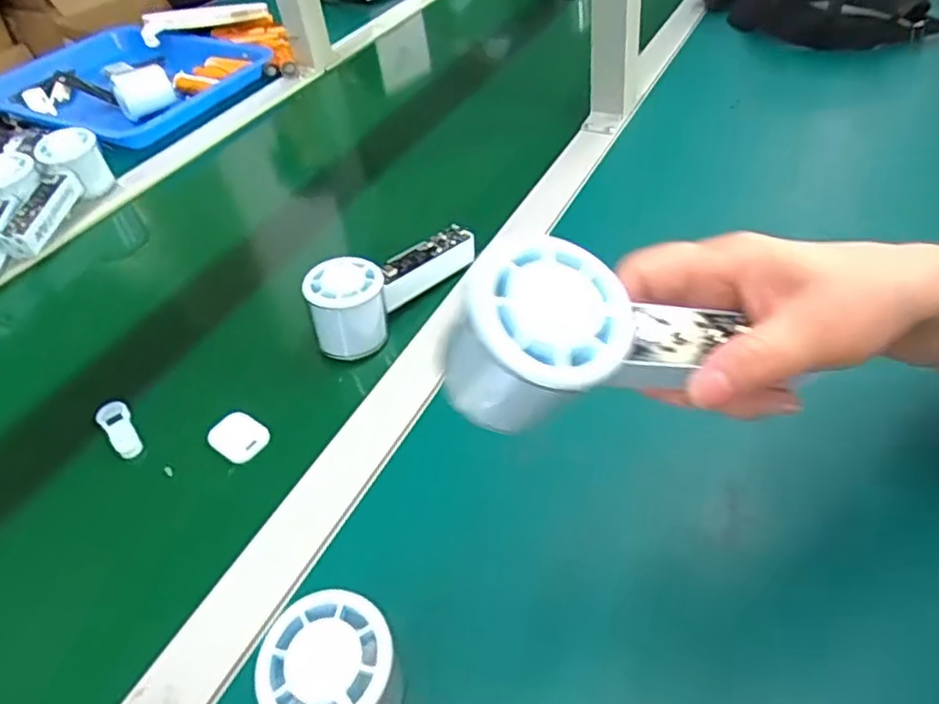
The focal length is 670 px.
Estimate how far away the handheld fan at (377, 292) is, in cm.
53.6
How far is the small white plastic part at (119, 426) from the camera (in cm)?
47.3
